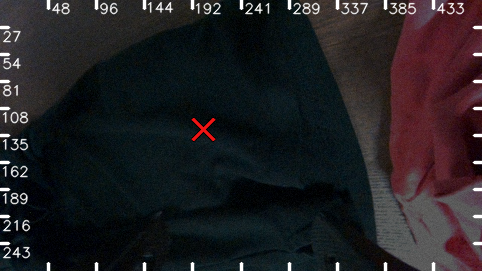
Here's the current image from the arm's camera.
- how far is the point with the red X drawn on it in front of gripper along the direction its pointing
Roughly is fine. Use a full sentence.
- Only counting the approach direction, the point with the red X drawn on it is forward of the fingertip plane by 0.11 metres.
